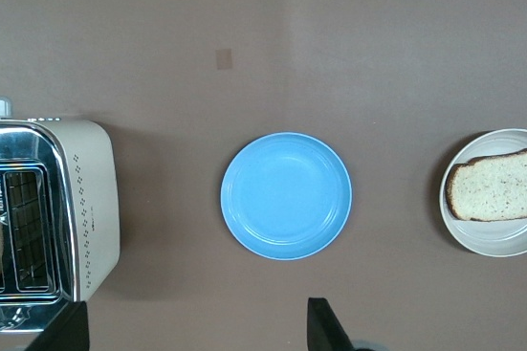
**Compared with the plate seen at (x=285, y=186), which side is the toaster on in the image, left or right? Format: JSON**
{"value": "left"}

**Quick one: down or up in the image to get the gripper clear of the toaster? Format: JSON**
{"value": "down"}

